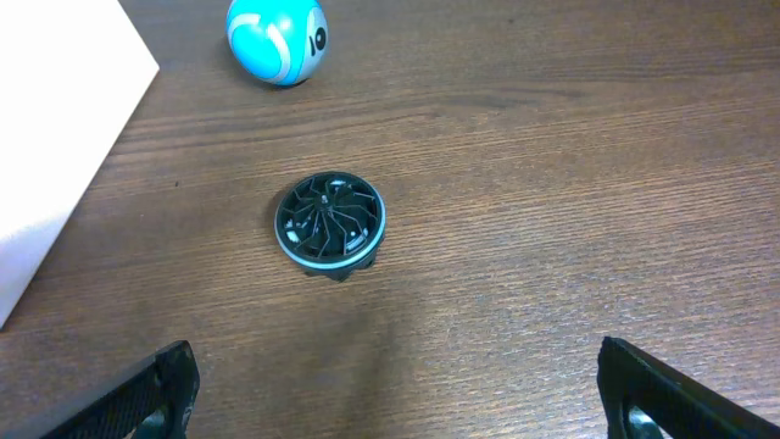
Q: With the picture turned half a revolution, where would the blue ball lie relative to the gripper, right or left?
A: right
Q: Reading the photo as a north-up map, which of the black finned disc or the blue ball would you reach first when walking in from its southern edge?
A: the black finned disc
